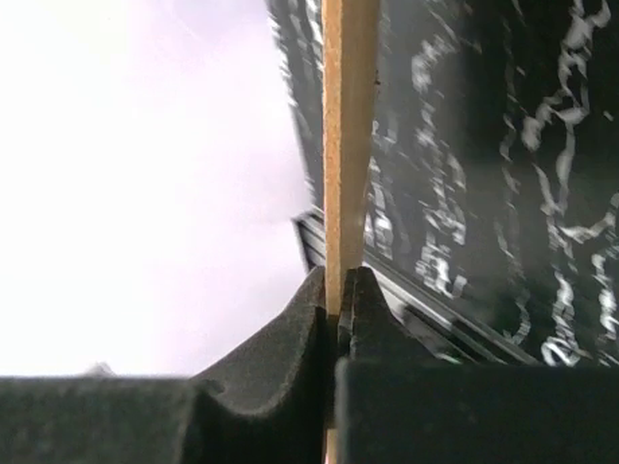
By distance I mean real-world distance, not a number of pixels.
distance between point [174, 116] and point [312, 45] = 0.190 meters.
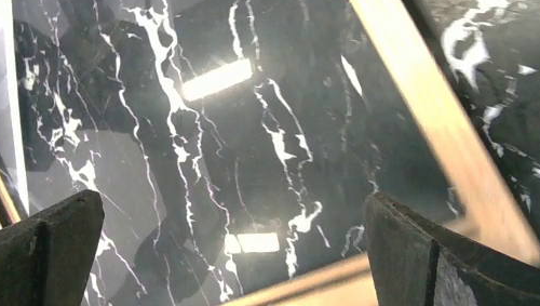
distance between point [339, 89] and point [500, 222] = 0.084 meters.
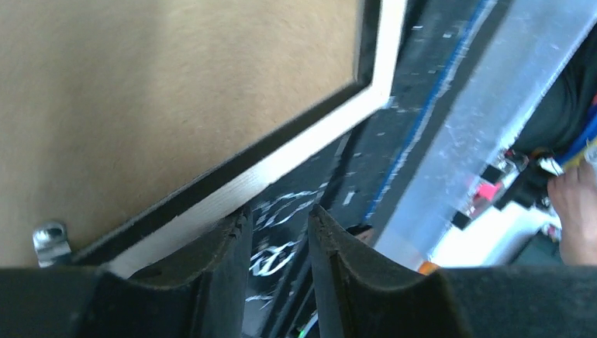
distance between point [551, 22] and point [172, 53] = 0.446 meters.
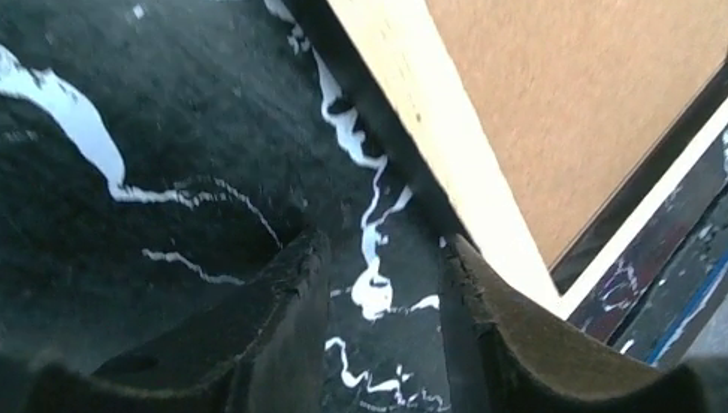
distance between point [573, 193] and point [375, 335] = 0.075 meters.
